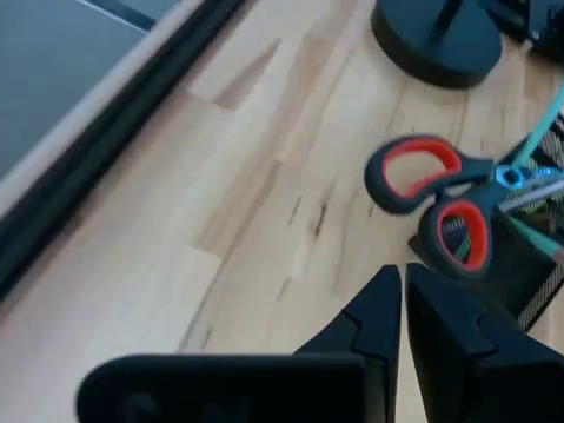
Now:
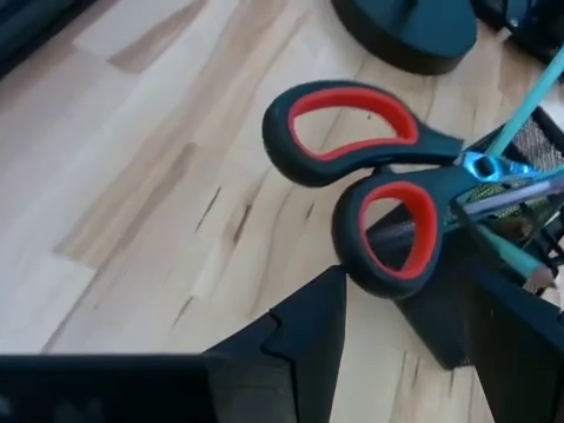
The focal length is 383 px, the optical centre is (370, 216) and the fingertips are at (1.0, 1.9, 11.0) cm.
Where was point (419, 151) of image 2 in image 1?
[463, 176]
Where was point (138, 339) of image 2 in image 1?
[255, 309]
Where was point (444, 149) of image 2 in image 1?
[480, 169]
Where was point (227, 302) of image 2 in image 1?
[315, 280]
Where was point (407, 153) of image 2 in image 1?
[456, 180]
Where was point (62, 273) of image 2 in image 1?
[199, 262]
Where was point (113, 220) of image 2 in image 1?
[229, 222]
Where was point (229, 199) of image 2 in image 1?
[309, 202]
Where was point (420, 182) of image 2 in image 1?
[469, 199]
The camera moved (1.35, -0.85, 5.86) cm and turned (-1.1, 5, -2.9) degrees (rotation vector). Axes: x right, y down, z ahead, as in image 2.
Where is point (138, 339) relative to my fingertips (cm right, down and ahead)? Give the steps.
Match in image 1: (255, 309)
Lens distortion: small
Without the rotation = (255, 309) rotated by (1.1, -5, 2.9) degrees = (214, 297)
Shift in x = 214 − 138 = 76 px
Pixels from centre = 214 − 370 = -156 px
Depth = (focal length × move right − pixels from centre × move ahead) ÷ shift = (383 × 1.35 − (-156) × 5.86) ÷ 76 = (517.05 − (-914.16)) ÷ 76 = 1431.21 ÷ 76 = 18.8 cm
Right of the camera = (x − centre x) × depth ÷ focal length = (138 − 370) × 18.8 ÷ 383 = -11.4 cm
Down from the camera = (y − centre y) × depth ÷ focal length = (339 − 216) × 18.8 ÷ 383 = 6.0 cm
Offset = (right, down, depth) − fingertips = (-11.4, 6.0, 18.8) − (1.0, 1.9, 11.0) = (-12.4, 4.1, 7.8) cm
If I closed now, would that point be between the fingertips? no
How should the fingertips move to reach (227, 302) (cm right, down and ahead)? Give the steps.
Match in image 1: (315, 280)
Lens distortion: small
Without the rotation = (315, 280) rotated by (1.1, -5, 2.9) degrees = (278, 270)
Shift in x = 278 − 227 = 51 px
Pixels from centre = 278 − 370 = -92 px
Depth = (focal length × move right − pixels from centre × move ahead) ÷ shift = (383 × 1.35 − (-92) × 5.86) ÷ 51 = (517.05 − (-539.12)) ÷ 51 = 1056.17 ÷ 51 = 20.7 cm
Right of the camera = (x − centre x) × depth ÷ focal length = (227 − 370) × 20.7 ÷ 383 = -7.7 cm
Down from the camera = (y − centre y) × depth ÷ focal length = (302 − 216) × 20.7 ÷ 383 = 4.6 cm
Offset = (right, down, depth) − fingertips = (-7.7, 4.6, 20.7) − (1.0, 1.9, 11.0) = (-8.7, 2.7, 9.7) cm
If I closed now, would that point be between the fingertips? no
